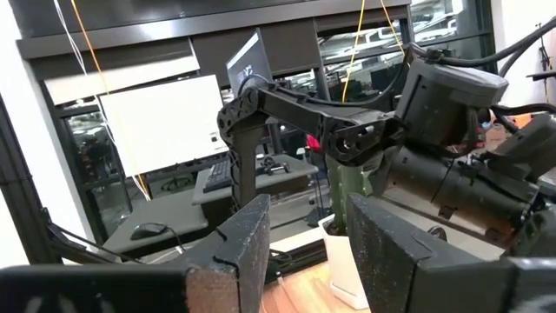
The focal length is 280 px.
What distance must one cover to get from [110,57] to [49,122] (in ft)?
3.277

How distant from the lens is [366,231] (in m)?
0.085

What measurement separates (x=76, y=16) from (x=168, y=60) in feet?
3.399

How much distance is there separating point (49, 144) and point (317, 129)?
149.75 inches

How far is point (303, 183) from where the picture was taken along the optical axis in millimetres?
1079

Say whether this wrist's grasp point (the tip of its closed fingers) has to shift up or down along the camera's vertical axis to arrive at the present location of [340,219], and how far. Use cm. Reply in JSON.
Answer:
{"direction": "down", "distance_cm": 9.9}

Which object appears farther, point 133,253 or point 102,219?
point 102,219

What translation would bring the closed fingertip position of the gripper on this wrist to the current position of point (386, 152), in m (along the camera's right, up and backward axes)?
(0.094, 0.022, -0.182)

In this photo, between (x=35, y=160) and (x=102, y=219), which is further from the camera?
(x=102, y=219)

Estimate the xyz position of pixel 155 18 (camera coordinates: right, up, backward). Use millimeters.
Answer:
(-1504, 1589, -3236)

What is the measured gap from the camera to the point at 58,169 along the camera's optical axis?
10.223 feet

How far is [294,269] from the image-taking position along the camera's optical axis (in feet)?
2.219

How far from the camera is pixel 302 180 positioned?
3.515ft

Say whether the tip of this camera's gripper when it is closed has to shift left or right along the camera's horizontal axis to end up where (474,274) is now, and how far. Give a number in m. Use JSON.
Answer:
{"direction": "right", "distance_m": 0.019}

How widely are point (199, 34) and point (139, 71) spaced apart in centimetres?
83.1

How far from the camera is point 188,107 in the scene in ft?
10.972

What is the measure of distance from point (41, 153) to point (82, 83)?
2.911 ft

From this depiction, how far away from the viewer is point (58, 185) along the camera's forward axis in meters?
3.074

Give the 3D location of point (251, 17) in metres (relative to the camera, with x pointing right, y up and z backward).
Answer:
(-0.410, 1.683, -3.419)

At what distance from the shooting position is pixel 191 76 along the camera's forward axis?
11.184 ft

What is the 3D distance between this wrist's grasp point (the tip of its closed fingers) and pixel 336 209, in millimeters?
434

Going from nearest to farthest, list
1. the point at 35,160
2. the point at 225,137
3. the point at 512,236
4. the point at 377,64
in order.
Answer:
the point at 512,236
the point at 225,137
the point at 35,160
the point at 377,64

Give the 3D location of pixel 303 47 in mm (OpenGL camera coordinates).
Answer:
(231, 1367, -3540)

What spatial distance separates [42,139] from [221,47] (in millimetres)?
2212

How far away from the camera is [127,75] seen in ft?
10.750

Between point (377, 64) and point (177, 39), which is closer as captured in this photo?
point (177, 39)

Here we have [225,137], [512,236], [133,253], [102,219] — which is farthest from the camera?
[102,219]
